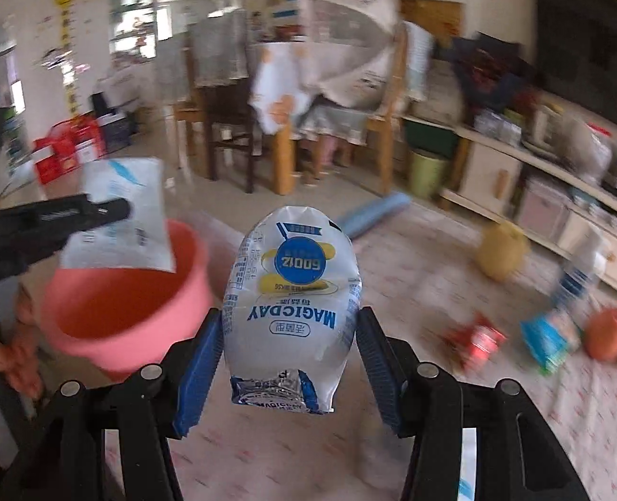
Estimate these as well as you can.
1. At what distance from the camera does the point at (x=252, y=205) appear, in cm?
143.0
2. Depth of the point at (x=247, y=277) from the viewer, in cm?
11.5
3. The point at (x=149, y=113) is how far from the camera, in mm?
2735
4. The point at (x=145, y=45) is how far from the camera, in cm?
274.4
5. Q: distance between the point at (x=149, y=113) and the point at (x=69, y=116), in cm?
98.2
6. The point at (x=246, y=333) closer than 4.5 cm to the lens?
no
